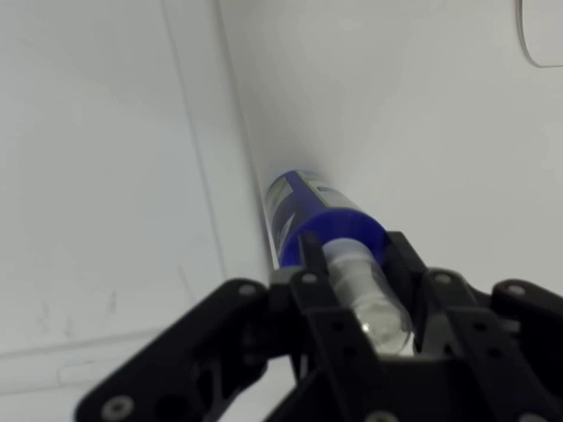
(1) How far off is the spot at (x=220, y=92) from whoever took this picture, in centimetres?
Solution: Its depth is about 21.0 cm.
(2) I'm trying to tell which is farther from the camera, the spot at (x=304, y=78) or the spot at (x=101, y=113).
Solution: The spot at (x=304, y=78) is farther.
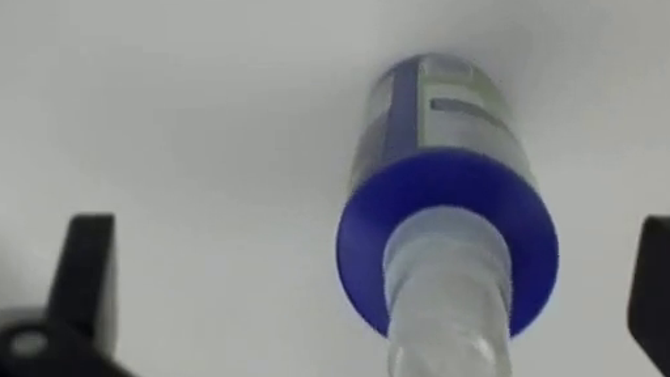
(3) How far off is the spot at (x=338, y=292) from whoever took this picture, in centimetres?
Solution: Its depth is about 39.0 cm.
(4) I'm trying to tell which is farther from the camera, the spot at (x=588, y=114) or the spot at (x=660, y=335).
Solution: The spot at (x=588, y=114) is farther.
